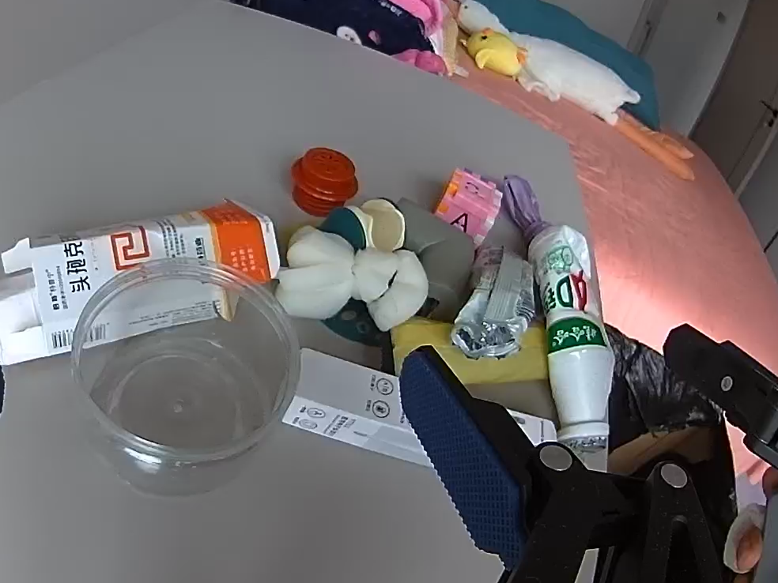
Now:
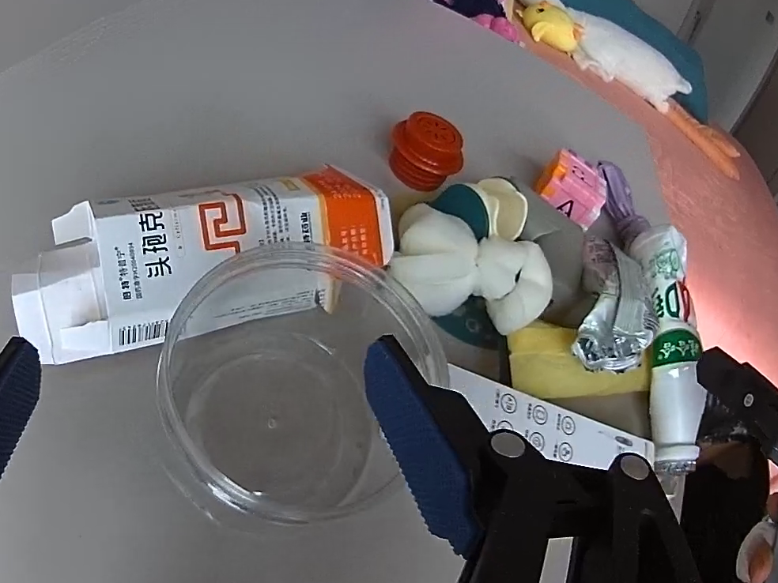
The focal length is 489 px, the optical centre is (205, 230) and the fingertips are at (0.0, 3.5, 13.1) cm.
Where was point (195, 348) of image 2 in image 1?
[116, 351]
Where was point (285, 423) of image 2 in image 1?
[189, 408]
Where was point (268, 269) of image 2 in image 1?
[164, 282]
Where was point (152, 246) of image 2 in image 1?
[75, 268]
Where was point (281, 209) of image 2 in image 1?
[178, 236]
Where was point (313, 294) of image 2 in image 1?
[210, 304]
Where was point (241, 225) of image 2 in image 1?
[145, 250]
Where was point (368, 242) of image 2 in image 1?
[255, 260]
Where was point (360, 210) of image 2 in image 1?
[247, 234]
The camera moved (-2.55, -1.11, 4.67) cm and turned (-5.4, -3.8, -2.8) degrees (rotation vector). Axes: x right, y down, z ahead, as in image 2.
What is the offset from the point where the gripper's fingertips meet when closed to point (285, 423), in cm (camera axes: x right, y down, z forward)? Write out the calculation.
In image 1: (189, 408)
Lens distortion: too large to triangulate
Depth by eye ≈ 16.8 cm
Right of the camera ≈ 3.0 cm
Down from the camera ≈ 7.1 cm
Offset = (right, down, depth) − fingertips = (3.0, 7.1, 16.8) − (0.0, 3.5, 13.1) = (3.0, 3.6, 3.7) cm
If I closed now, would that point be between the fingertips? no
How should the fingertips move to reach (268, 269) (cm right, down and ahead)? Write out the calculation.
In image 1: (164, 282)
Lens distortion: small
With the camera's turn undone = (164, 282) rotated by (5.4, 3.8, 2.8) degrees = (195, 234)
Disparity in x = 195 − 268 = -73 px
Pixels from centre = 195 − 205 = -10 px
Depth = (focal length × move right − pixels from centre × move ahead) / disparity = (489 × (-2.55) − (-10) × 4.67) / (-73) = (-1246.95 − (-46.7)) / (-73) = -1200.25 / (-73) = 16.4 cm
Right of the camera = (x − centre x) × depth / focal length = (268 − 205) × 16.4 / 489 = 2.1 cm
Down from the camera = (y − centre y) × depth / focal length = (269 − 230) × 16.4 / 489 = 1.3 cm
Offset = (right, down, depth) − fingertips = (2.1, 1.3, 16.4) − (0.0, 3.5, 13.1) = (2.1, -2.2, 3.3) cm
If I closed now, would that point be between the fingertips? no
